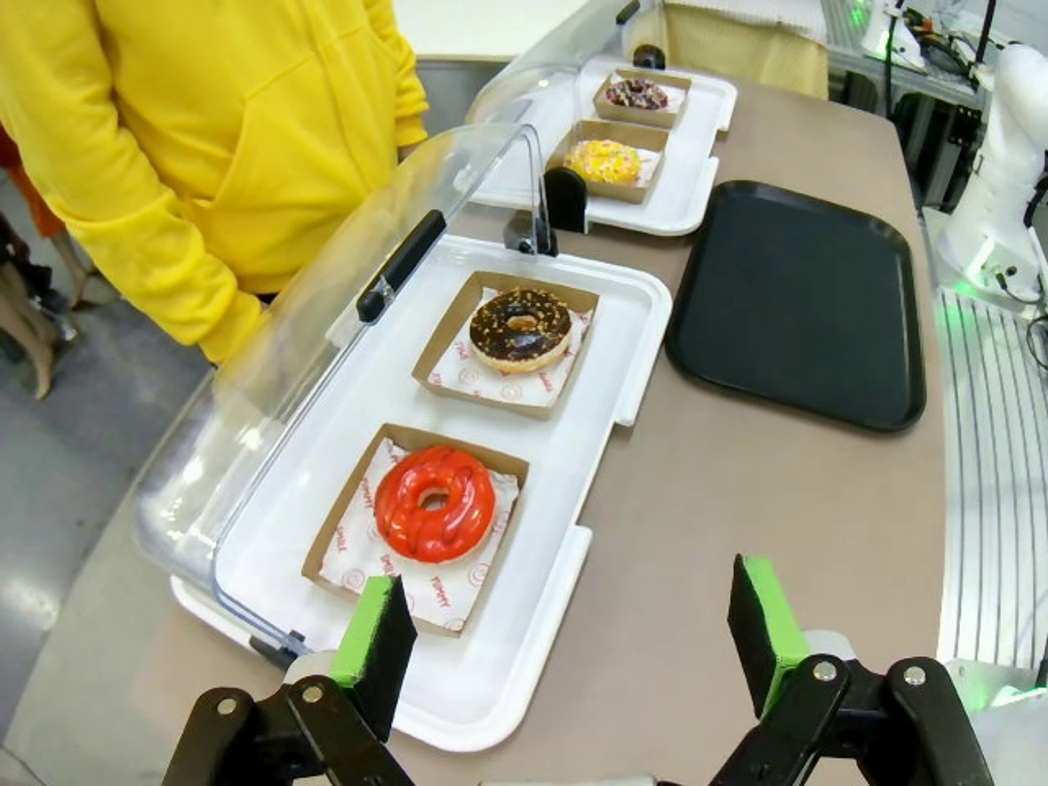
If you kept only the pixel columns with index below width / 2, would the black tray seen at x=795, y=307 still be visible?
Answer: No
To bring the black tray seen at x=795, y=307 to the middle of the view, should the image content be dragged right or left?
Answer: Left
